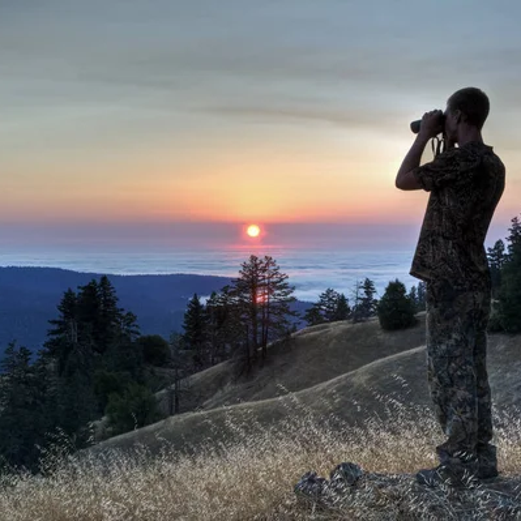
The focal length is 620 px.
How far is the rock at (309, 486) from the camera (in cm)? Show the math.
Edges: (294, 485), (327, 485)
Real size: about 29.5 cm
Size in the image = 327 - 294 = 33 px
Distance = focal length * real size / size in the image = 620 * 29.5 / 33 = 554.2 cm
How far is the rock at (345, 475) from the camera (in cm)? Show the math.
Edges: (329, 474), (364, 474)
Real size: about 31.3 cm
Size in the image = 364 - 329 = 35 px
Distance = focal length * real size / size in the image = 620 * 31.3 / 35 = 554.5 cm
